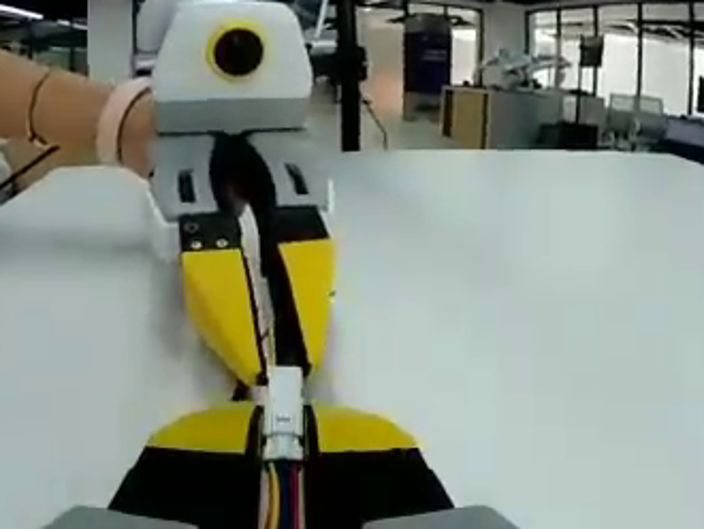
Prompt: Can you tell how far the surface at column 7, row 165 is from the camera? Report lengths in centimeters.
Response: 59.3

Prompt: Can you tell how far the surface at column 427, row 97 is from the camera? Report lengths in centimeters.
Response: 543.1

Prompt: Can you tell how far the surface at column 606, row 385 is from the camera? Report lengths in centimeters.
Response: 17.3

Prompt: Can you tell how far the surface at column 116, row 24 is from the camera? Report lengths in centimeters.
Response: 460.4

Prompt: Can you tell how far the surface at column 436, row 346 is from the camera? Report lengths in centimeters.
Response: 20.6

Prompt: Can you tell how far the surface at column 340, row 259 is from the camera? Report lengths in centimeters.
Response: 29.5

